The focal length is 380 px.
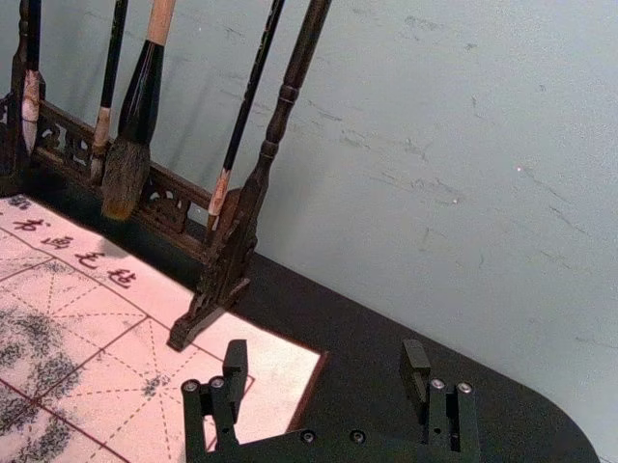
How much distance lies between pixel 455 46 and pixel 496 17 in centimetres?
3.8

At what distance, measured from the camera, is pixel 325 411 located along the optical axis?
292 millimetres

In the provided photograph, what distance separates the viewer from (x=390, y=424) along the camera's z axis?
0.301 metres

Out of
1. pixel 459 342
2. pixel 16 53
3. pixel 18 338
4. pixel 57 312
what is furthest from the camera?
pixel 459 342

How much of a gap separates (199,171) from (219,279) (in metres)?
0.183

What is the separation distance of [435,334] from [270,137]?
0.961ft

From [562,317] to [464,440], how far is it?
0.339 metres

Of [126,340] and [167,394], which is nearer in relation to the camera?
[167,394]

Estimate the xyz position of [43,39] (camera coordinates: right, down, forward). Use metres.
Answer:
(-0.317, -0.233, 0.456)

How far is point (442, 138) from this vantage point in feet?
1.200

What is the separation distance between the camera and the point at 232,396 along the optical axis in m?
0.137

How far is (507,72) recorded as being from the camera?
336 mm

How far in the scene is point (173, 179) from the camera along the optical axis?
312 millimetres

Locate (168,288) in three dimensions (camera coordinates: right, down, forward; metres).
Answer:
(-0.126, 0.052, 0.346)

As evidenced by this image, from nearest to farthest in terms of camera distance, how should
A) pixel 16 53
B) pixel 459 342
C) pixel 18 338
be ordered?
1. pixel 18 338
2. pixel 16 53
3. pixel 459 342

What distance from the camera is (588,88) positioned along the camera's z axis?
32.2 centimetres

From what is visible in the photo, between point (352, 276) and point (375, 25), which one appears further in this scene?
point (352, 276)

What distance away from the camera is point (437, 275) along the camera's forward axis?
0.405 meters

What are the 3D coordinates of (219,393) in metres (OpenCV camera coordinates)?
(-0.031, 0.057, 0.134)

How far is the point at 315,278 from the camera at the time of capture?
1.459 ft

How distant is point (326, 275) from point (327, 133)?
0.521 feet

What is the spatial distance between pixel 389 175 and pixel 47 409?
1.095 feet

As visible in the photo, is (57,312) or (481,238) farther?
(481,238)
